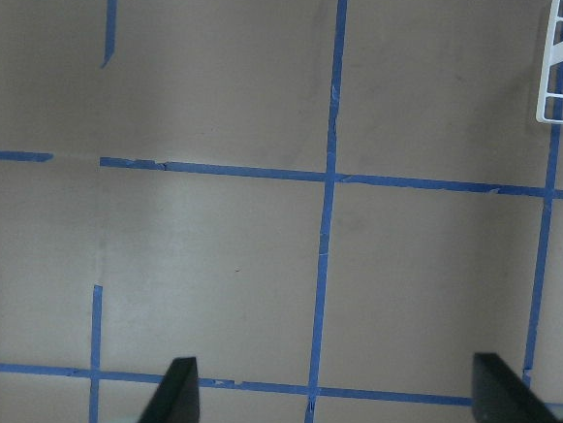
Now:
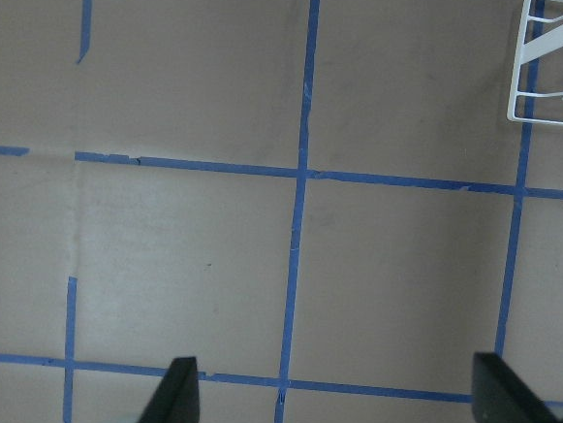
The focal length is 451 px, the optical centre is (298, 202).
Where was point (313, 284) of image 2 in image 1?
[342, 289]
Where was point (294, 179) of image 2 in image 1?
[322, 184]
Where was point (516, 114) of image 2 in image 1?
[546, 116]
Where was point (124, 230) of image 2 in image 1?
[150, 237]
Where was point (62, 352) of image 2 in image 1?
[87, 362]
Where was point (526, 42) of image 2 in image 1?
[555, 43]
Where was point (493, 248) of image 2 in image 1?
[524, 251]
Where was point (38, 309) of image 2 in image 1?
[62, 319]
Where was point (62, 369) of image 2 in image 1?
[88, 379]
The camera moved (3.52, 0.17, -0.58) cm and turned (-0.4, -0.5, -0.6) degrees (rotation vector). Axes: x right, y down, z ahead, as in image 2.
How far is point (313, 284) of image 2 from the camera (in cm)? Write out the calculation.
Match in image 1: (342, 289)
Lens distortion: small
Corrected for the turn = (342, 289) rotated by (0.4, 0.5, 0.6) degrees = (345, 286)
Disparity in x = 345 − 313 = 32 px
Pixels from centre = 345 − 298 = 47 px
Depth = (focal length × move right − pixels from centre × move ahead) / disparity = (451 × 3.52 − 47 × (-0.58)) / 32 = (1587.52 − (-27.26)) / 32 = 1614.78 / 32 = 50.5 cm
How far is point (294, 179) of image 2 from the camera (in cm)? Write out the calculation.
Match in image 1: (322, 184)
Lens distortion: small
Corrected for the turn = (322, 184) rotated by (0.4, 0.5, 0.6) degrees = (326, 181)
Disparity in x = 326 − 294 = 32 px
Pixels from centre = 326 − 298 = 28 px
Depth = (focal length × move right − pixels from centre × move ahead) / disparity = (451 × 3.52 − 28 × (-0.58)) / 32 = (1587.52 − (-16.24)) / 32 = 1603.76 / 32 = 50.1 cm
